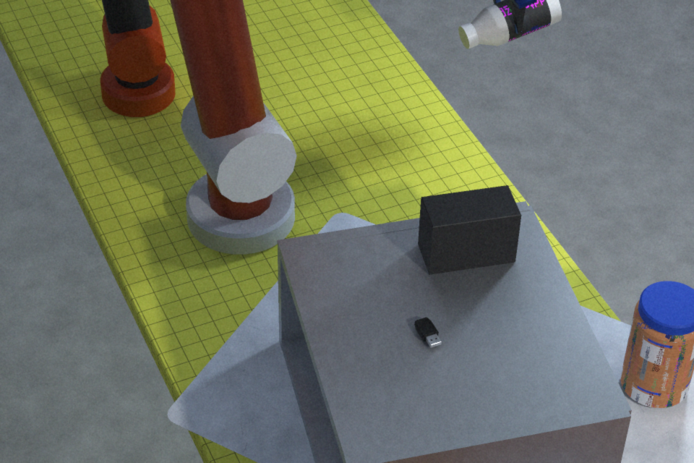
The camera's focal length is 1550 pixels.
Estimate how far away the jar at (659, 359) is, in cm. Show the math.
Real size ~ 14.6 cm
Opposite edges: (650, 406), (676, 282)
Size in pixels = sqrt((676 - 650)**2 + (406 - 282)**2) = 127 px
Depth = focal length * real size / size in pixels = 1550 * 14.6 / 127 = 178.2 cm
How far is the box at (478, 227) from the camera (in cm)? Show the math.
Real size ~ 10.9 cm
Opposite edges: (419, 236), (520, 222)
Size in pixels = sqrt((520 - 419)**2 + (236 - 222)**2) = 102 px
Depth = focal length * real size / size in pixels = 1550 * 10.9 / 102 = 165.6 cm
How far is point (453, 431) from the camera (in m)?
1.494
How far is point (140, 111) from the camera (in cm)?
207.5
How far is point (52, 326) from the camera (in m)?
3.038
